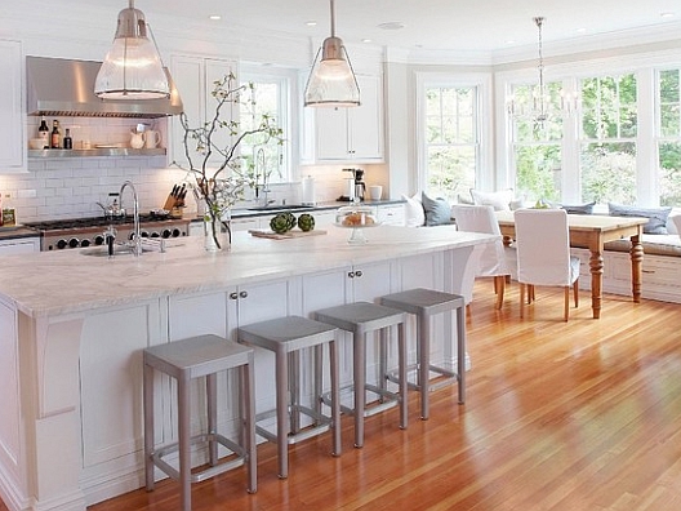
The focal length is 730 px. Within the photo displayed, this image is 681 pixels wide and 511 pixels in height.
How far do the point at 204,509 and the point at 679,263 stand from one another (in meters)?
5.33

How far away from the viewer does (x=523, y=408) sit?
4043 mm

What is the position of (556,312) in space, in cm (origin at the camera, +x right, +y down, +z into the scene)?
(190, 50, 639)

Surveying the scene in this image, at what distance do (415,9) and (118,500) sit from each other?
4.75 meters

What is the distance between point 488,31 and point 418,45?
1.01 meters

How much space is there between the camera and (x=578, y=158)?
814 cm

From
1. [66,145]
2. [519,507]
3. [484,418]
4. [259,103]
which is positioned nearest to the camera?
[519,507]

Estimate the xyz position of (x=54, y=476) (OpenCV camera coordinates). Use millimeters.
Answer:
(-1124, 870, 2859)

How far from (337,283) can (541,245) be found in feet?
8.92

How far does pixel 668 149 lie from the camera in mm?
7485

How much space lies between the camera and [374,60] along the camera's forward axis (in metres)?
8.09

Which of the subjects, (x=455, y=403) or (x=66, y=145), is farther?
(x=66, y=145)

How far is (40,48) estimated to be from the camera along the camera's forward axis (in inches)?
219

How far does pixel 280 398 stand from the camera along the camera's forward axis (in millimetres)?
3151

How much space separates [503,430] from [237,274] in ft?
5.28

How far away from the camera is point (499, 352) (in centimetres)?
518

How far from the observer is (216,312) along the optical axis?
11.1 feet

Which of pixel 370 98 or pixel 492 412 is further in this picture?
pixel 370 98

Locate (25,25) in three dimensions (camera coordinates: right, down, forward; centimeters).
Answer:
(-239, -174, 550)

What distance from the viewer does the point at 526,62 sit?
8422mm

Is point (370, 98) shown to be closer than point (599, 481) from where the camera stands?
No

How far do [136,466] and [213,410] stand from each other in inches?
16.0

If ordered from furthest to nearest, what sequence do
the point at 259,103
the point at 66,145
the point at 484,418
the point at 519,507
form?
the point at 259,103 → the point at 66,145 → the point at 484,418 → the point at 519,507
